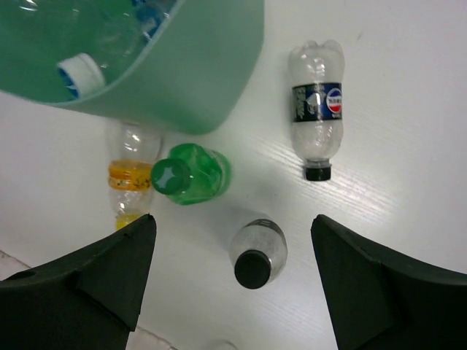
If this photo were mirrored horizontally, on which side of the green cap at (171, 178) would the gripper appear, right or left?
Left
Would a small leftward step of the gripper, as seen by the wrist camera, shrink its side-to-side gap to the green cap at (171, 178)?
Yes
